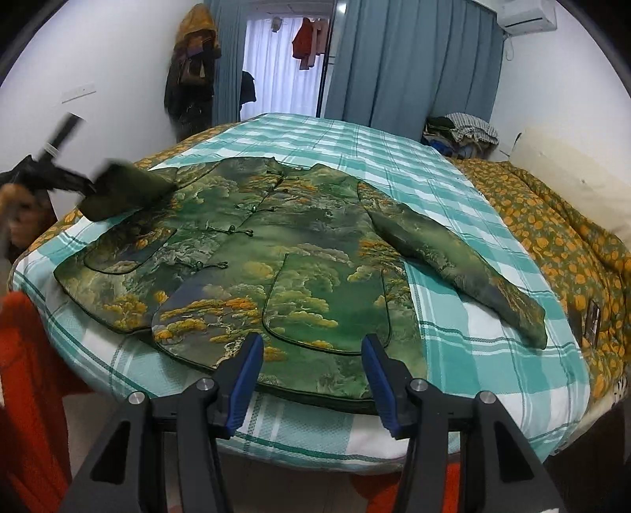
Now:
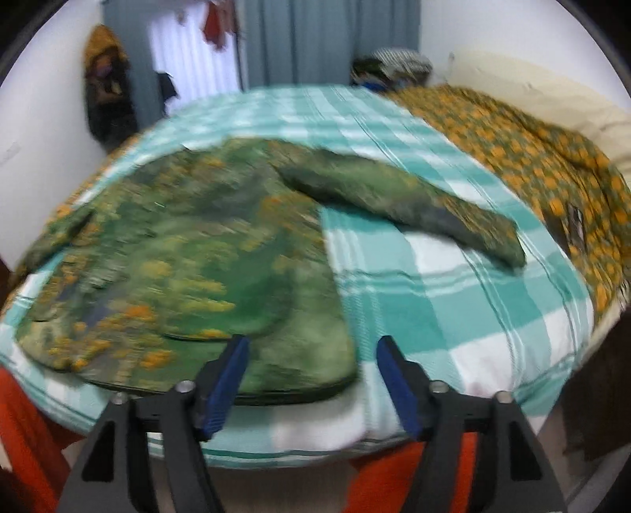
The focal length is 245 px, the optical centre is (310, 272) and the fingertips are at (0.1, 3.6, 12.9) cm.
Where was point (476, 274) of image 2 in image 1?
[509, 345]
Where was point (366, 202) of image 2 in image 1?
[442, 268]
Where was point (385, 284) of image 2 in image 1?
[447, 338]
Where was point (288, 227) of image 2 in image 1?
[382, 270]
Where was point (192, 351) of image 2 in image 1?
[300, 354]
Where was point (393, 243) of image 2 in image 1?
[455, 307]
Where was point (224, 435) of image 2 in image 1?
[305, 434]
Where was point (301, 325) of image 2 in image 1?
[395, 353]
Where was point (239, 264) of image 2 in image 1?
[340, 290]
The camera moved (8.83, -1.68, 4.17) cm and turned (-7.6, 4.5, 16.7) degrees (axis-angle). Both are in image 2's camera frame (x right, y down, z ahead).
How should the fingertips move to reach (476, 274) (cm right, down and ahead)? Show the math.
In image 1: (509, 345)
Lens distortion: too large to triangulate
Depth ≈ 26.9 cm
Right of the camera ≈ 21.9 cm
Down from the camera ≈ 0.2 cm
Offset = (right, down, depth) − fingertips = (21.9, 0.2, 26.9) − (0.1, 3.6, 12.9) = (21.8, -3.4, 14.0) cm
Between the fingers? no
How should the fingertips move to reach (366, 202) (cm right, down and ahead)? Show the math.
In image 1: (442, 268)
Lens distortion: too large to triangulate
Depth ≈ 33.1 cm
Right of the camera ≈ 7.9 cm
Down from the camera ≈ -9.9 cm
Offset = (right, down, depth) − fingertips = (7.9, -9.9, 33.1) − (0.1, 3.6, 12.9) = (7.8, -13.5, 20.2) cm
Between the fingers? no
